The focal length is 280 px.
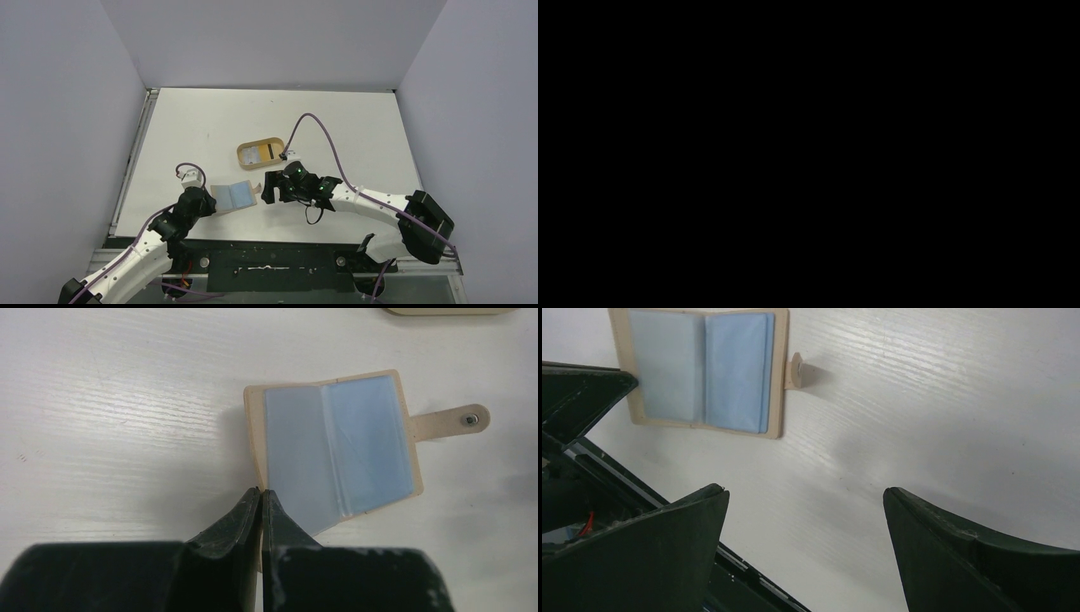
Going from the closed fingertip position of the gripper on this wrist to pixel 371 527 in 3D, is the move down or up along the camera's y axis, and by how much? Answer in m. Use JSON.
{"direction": "down", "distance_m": 0.035}

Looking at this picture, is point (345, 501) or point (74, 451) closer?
point (74, 451)

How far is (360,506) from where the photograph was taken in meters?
0.195

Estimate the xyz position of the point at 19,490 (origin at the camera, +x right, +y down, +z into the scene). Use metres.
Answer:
(-0.133, 0.014, 0.143)

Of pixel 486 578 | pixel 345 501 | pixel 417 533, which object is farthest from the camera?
pixel 486 578

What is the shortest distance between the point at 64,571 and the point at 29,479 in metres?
0.154

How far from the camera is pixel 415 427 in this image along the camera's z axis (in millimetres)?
217

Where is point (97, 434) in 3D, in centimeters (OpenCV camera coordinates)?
(-9.9, -1.6, 15.4)

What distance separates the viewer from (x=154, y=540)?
0.165 meters

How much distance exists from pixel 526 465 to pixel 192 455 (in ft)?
1.076

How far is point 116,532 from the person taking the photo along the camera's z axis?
159mm

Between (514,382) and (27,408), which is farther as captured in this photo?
(514,382)

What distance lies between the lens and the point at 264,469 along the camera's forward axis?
152 millimetres

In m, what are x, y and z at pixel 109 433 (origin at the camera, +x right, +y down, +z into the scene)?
(-0.093, -0.017, 0.156)

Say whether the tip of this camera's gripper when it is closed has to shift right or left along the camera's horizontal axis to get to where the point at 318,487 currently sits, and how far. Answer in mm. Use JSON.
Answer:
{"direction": "right", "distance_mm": 34}

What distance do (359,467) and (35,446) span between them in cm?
19.2

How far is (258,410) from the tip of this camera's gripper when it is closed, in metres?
0.046

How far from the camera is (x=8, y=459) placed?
0.141 meters

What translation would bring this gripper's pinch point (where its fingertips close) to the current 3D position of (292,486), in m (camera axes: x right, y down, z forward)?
(0.017, -0.003, 0.015)

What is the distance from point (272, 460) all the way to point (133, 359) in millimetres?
101

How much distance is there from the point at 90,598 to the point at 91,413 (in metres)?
0.153

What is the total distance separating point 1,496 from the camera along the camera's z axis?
141 mm

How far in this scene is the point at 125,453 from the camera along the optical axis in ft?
0.522

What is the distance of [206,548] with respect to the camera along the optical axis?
7.1cm

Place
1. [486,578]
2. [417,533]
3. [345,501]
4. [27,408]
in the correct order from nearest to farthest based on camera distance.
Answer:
[27,408], [345,501], [417,533], [486,578]

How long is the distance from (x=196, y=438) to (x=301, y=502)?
76mm

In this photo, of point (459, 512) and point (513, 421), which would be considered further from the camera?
point (513, 421)
